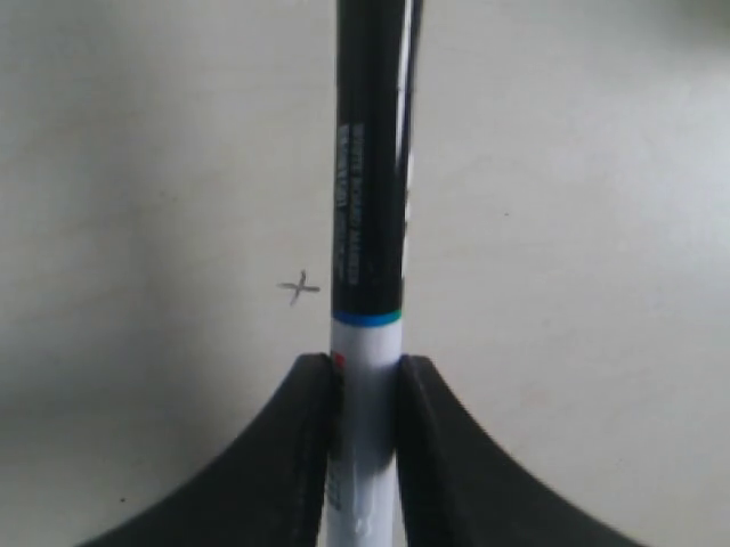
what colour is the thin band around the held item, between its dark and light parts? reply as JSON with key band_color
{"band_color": "blue"}
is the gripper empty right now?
No, it's holding a pen-like marker.
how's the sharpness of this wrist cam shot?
soft, a bit blurry
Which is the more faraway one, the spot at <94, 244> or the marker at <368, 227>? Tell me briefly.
The spot at <94, 244>, I'd say.
